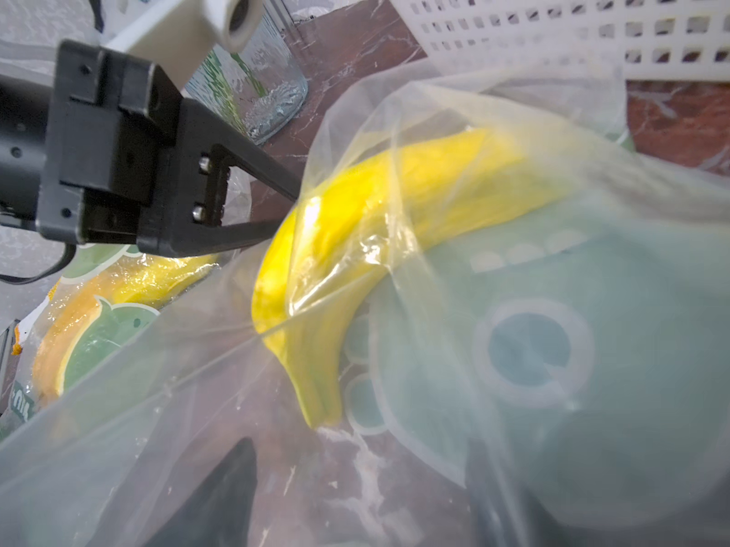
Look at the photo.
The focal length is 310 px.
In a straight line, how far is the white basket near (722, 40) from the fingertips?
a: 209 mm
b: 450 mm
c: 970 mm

a: 209 mm

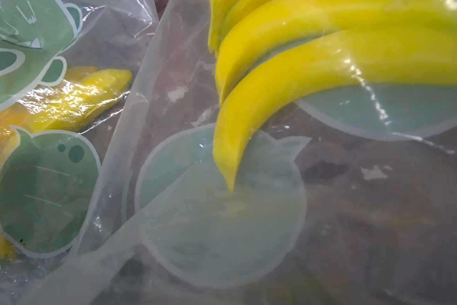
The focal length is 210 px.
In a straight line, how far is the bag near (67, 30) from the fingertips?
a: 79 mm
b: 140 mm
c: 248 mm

c: 248 mm

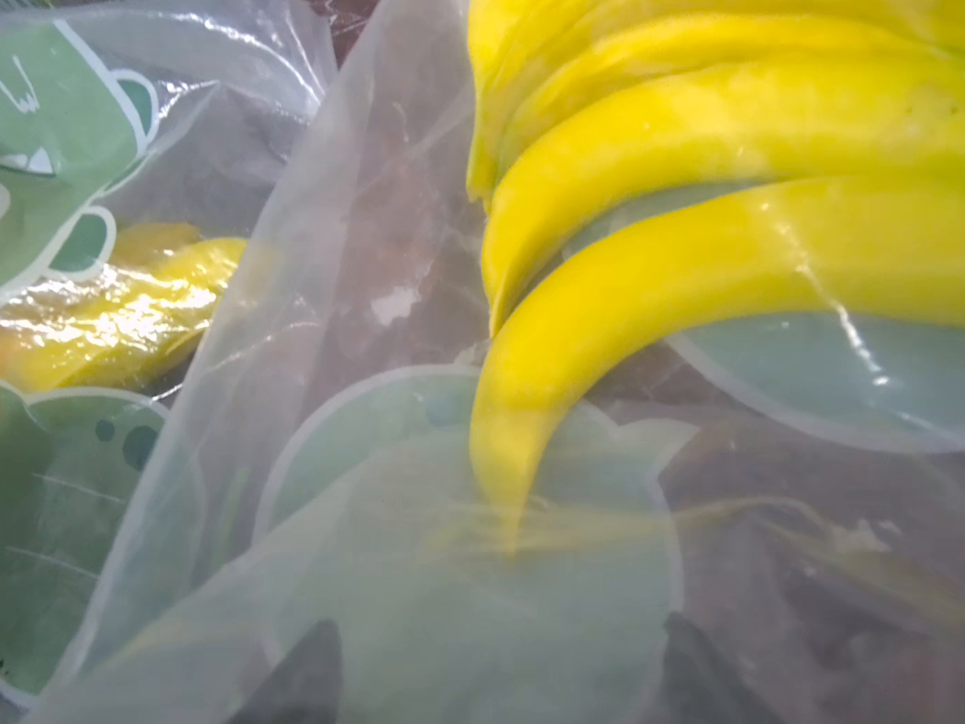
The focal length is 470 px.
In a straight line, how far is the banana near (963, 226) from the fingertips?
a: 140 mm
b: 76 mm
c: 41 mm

a: 140 mm

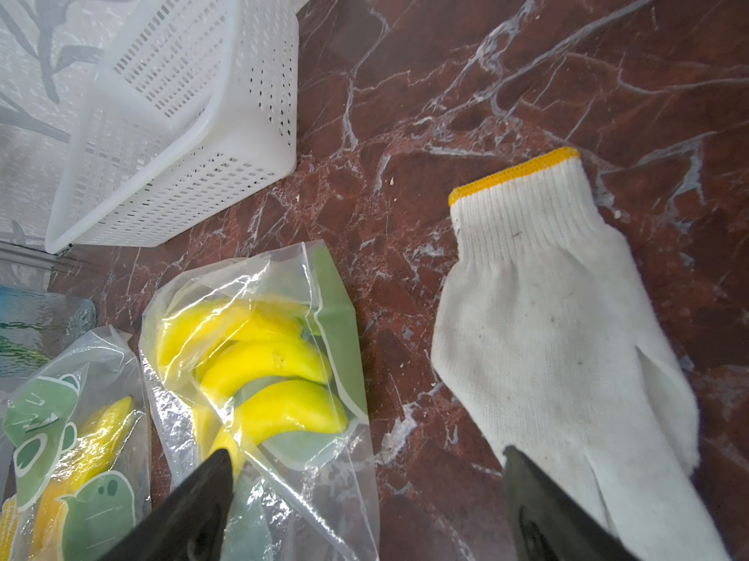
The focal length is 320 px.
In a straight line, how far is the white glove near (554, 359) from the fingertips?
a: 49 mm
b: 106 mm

b: 106 mm

